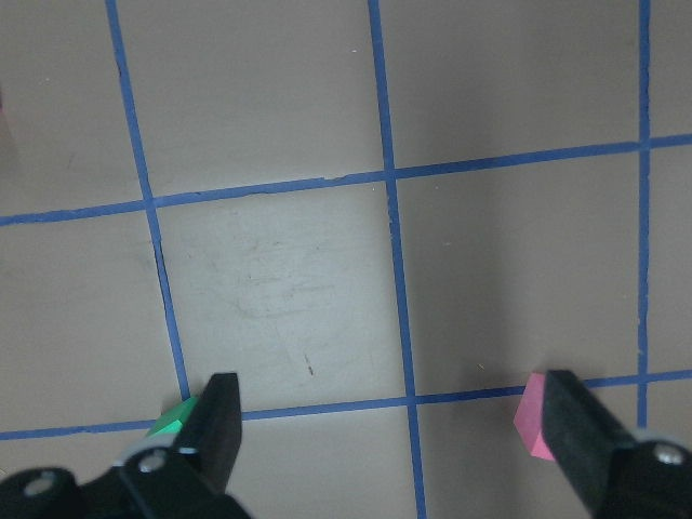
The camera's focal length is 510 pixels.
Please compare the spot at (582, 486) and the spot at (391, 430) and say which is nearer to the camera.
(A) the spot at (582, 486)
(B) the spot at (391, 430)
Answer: A
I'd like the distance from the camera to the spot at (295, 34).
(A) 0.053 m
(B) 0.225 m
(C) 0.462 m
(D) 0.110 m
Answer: C
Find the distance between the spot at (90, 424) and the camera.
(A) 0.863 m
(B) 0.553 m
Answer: B
